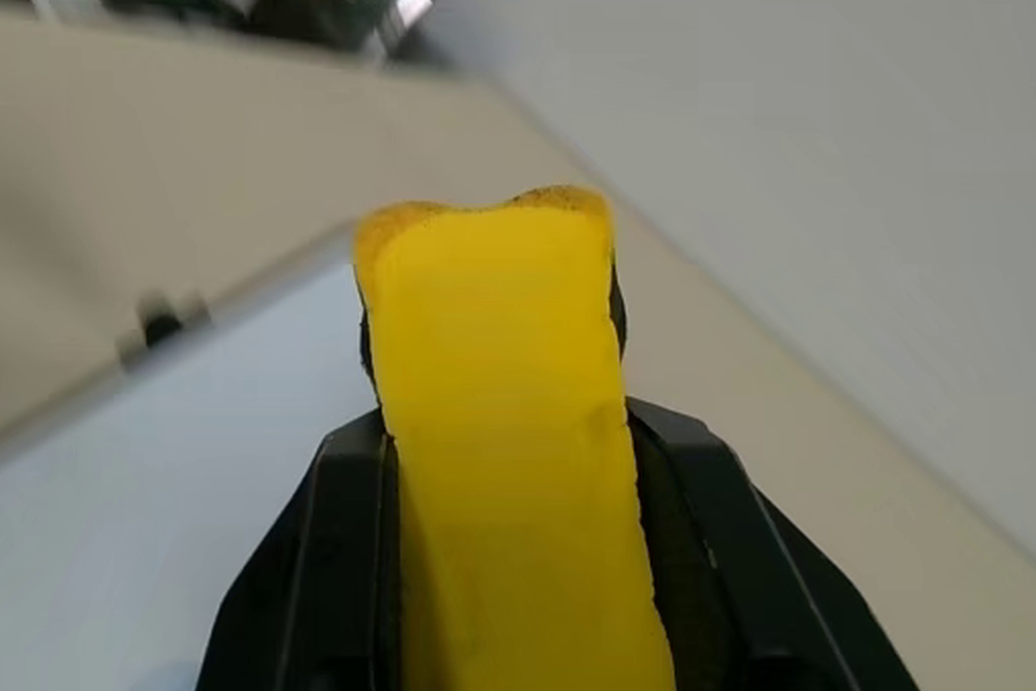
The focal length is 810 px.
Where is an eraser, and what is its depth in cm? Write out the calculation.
Location: (519, 486)
Opposite edges: (402, 506), (636, 481)
Apparent size = √((636 − 402)² + (506 − 481)²) = 235 px
Physical size ≈ 2.4 cm
Distance = focal length × physical size / apparent size = 810 × 2.4 / 235 = 8.3 cm
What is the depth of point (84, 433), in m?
0.264
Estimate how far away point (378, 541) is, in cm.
7.0
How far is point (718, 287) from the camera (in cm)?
63.8
